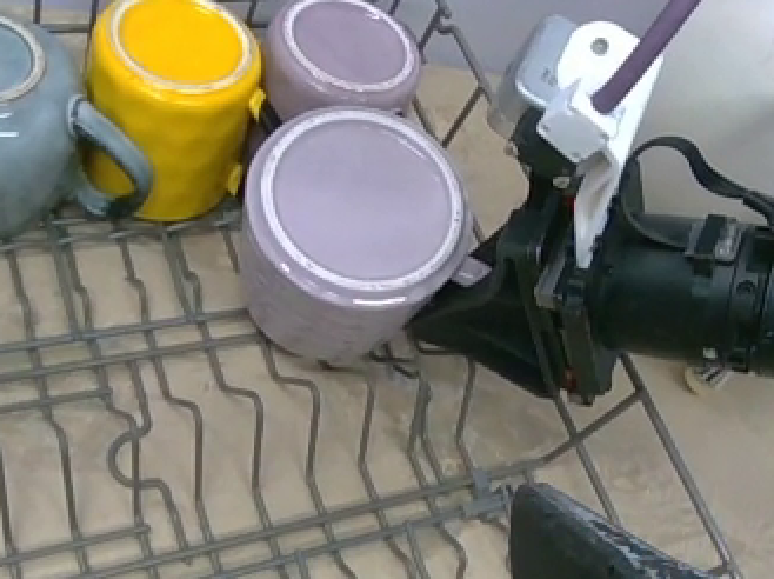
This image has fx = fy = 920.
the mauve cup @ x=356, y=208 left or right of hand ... right
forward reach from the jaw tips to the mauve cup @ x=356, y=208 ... 24.3 cm
